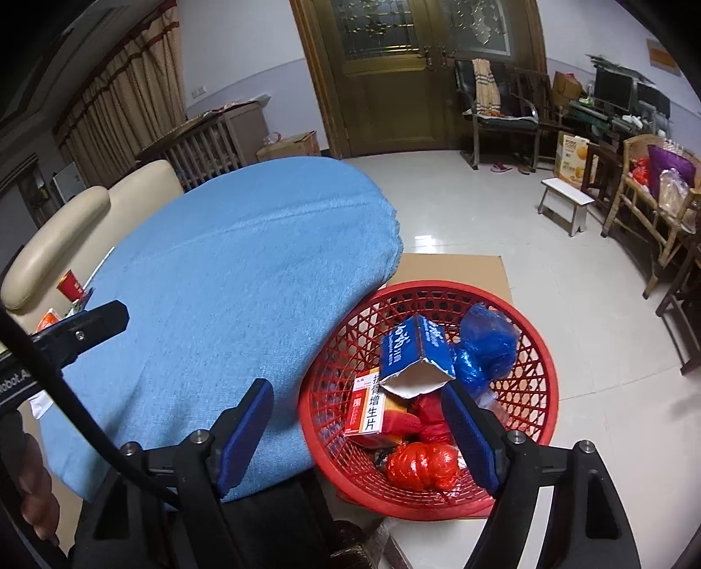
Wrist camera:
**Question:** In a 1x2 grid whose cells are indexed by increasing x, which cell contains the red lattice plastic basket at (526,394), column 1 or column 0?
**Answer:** column 1

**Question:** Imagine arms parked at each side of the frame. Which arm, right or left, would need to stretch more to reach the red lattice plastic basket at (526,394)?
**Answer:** left

